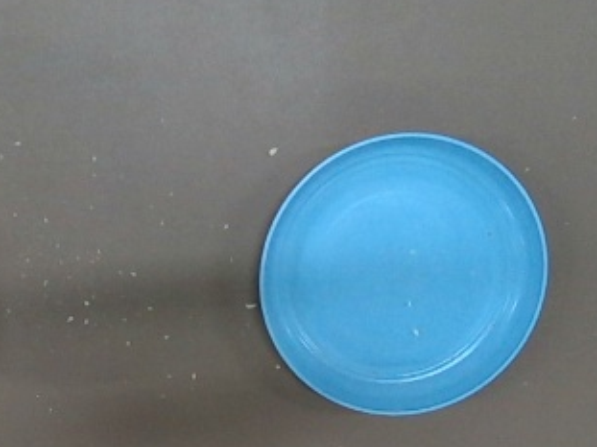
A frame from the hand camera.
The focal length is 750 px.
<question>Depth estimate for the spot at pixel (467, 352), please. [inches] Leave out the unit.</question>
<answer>21.9</answer>
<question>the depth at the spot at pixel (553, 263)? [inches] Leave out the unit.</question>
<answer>22.2</answer>
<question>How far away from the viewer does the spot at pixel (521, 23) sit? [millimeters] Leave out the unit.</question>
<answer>541</answer>
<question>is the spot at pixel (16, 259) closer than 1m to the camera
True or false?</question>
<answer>true</answer>
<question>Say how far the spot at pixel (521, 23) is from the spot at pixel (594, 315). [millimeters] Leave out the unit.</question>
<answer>214</answer>
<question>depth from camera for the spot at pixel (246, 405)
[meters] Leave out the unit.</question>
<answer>0.552</answer>
